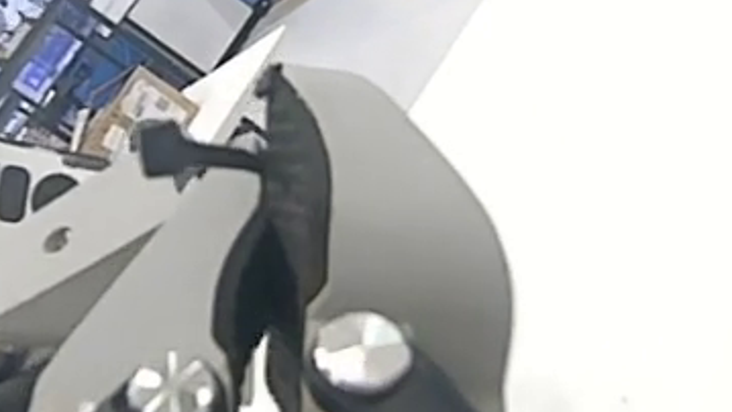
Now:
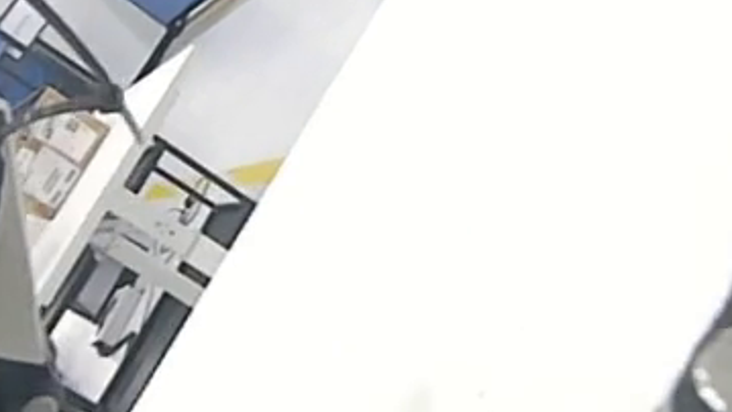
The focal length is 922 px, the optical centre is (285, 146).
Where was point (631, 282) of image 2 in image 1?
out of view
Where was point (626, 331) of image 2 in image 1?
out of view
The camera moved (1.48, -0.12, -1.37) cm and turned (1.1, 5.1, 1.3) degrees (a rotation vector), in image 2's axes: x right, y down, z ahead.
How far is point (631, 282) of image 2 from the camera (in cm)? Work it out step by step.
In image 1: out of view, so can't triangulate
Depth by eye ≈ 29.3 cm
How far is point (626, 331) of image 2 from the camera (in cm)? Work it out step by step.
In image 1: out of view, so can't triangulate
Depth by eye ≈ 28.1 cm
